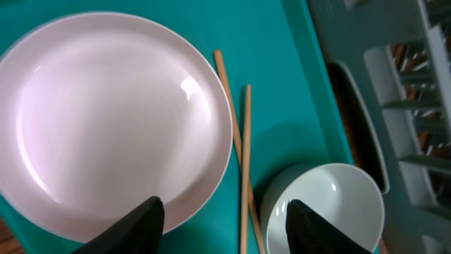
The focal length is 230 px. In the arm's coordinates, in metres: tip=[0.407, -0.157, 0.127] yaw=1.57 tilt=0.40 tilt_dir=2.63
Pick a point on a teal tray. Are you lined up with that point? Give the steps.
Teal tray: pixel (261, 30)
Where the gripper would land: (198, 148)
Error right in the image ≈ 0.059 m
Error up in the image ≈ 0.112 m
Image right, in the arm's axes = (cos(yaw), sin(yaw)) = (cos(1.57), sin(1.57)) = (0.001, 1.000)
Image up, in the arm's axes = (-sin(yaw), cos(yaw)) = (-1.000, 0.001)
Move = error right × image right + error up × image up = 0.059 × (0.001, 1.000) + 0.112 × (-1.000, 0.001) = (-0.112, 0.059) m
New position = tip + move = (0.407, -0.157) + (-0.112, 0.059) = (0.295, -0.098) m
Length of the move = √((-0.112)² + 0.059²) = 0.127 m
Lined up (within 0.02 m)? 0.127 ≥ 0.02, so no
